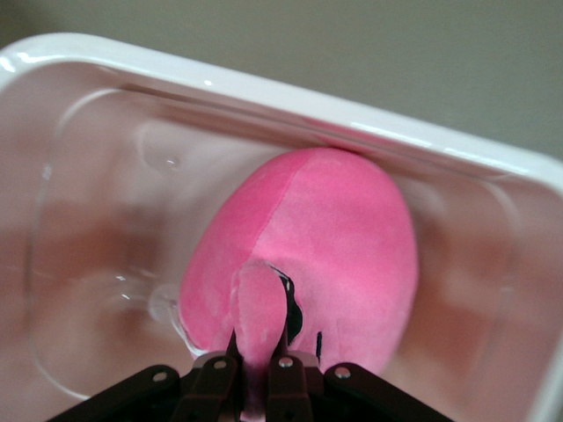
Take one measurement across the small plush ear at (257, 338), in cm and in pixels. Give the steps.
Physical size ~ 1.7 cm
Opposite edges: (237, 341), (280, 335)
Size in the image = sqrt((280 - 237)**2 + (341 - 335)**2) = 43 px
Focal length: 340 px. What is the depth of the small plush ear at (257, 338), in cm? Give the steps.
Distance = focal length * physical size / size in the image = 340 * 1.7 / 43 = 13.4 cm
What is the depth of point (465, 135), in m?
0.164
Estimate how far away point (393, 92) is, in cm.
29.6
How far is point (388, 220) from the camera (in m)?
0.202
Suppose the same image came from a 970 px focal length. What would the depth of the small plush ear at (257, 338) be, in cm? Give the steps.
Distance = focal length * physical size / size in the image = 970 * 1.7 / 43 = 38.3 cm
